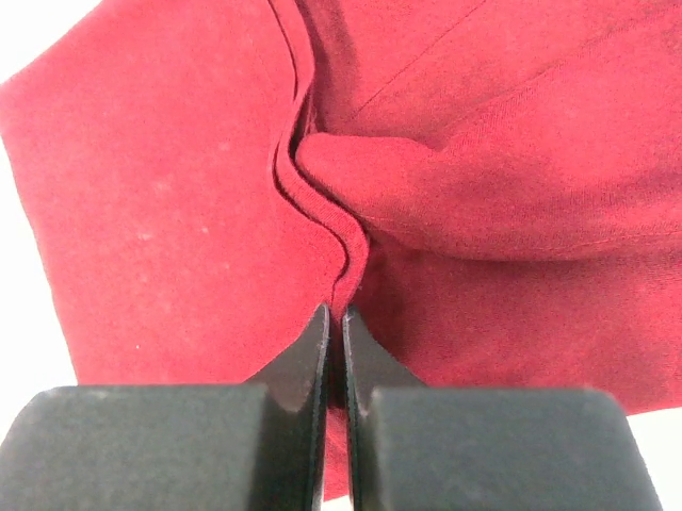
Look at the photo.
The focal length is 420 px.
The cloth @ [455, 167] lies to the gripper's right.
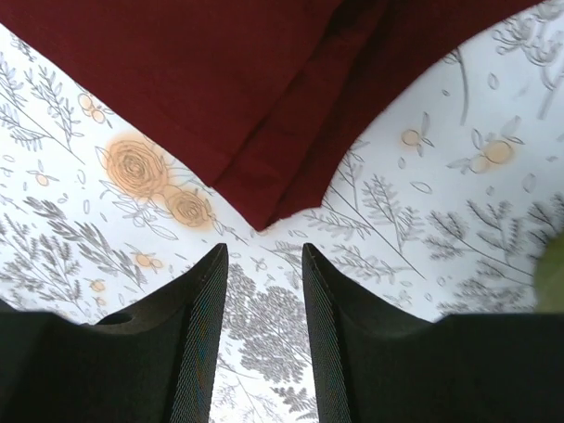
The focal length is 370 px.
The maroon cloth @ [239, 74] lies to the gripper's left.
